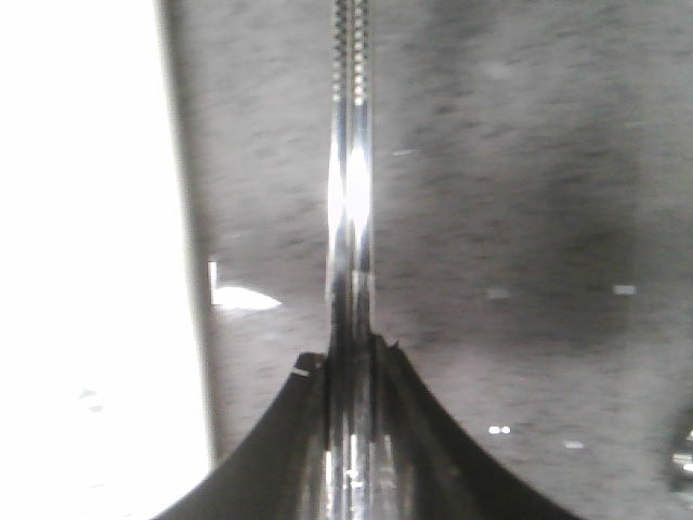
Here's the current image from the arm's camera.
Find the depth of the spot at (25, 489). In cm, please. Digits only.
Answer: 18.3
How far is the spot at (309, 317) to the spot at (614, 244), in cm? Digits only.
Answer: 9.8
Looking at this photo, what's the depth of the spot at (570, 20), in cm? Digits only.
Answer: 15.6
